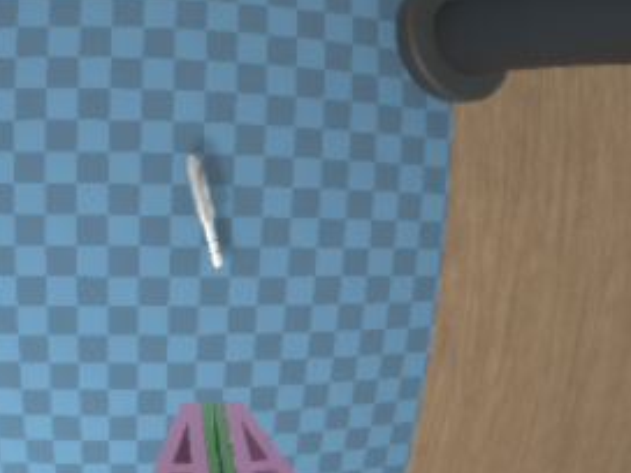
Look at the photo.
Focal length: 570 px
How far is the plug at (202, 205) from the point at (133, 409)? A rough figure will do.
14 centimetres
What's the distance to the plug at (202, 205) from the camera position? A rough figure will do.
33 centimetres
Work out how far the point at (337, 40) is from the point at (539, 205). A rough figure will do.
118 centimetres
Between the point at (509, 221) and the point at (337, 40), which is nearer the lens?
The point at (337, 40)
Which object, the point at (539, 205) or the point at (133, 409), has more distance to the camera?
The point at (539, 205)
